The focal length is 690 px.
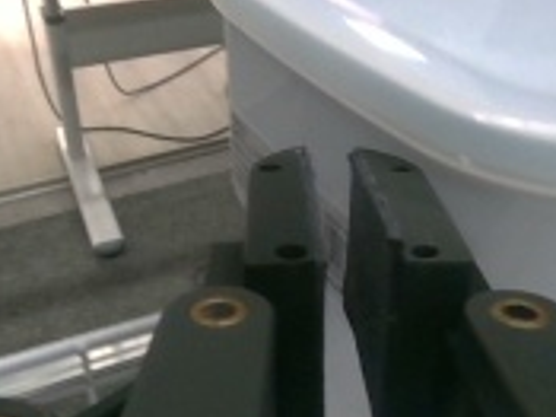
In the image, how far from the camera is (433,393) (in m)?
0.085

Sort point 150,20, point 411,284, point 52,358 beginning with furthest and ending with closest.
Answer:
point 150,20
point 52,358
point 411,284

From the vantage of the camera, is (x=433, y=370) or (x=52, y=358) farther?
(x=52, y=358)

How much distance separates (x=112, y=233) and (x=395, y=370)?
4.826ft

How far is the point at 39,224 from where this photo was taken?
1.567 m

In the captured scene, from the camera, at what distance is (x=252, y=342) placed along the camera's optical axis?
0.235 ft

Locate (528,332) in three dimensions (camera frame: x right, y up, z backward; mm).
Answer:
(27, -13, -73)

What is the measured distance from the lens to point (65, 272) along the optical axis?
1.446m

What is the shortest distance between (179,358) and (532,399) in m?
0.034

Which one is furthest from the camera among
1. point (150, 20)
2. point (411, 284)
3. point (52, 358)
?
point (150, 20)

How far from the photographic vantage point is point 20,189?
1.663 meters

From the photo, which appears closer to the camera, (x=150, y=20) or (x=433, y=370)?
(x=433, y=370)

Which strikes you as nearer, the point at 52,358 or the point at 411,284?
the point at 411,284

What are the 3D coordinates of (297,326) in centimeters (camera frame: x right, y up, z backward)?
(0.2, -1.4, -8.4)

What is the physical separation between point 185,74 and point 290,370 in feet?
7.048

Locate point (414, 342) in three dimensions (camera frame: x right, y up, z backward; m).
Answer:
(0.017, -0.016, -0.083)

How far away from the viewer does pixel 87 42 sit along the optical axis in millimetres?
1576

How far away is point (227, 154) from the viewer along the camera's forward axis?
6.061 ft

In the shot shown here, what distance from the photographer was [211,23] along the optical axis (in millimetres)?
1711

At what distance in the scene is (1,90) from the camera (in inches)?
79.64

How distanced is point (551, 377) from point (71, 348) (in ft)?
0.420

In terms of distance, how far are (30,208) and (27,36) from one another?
929mm
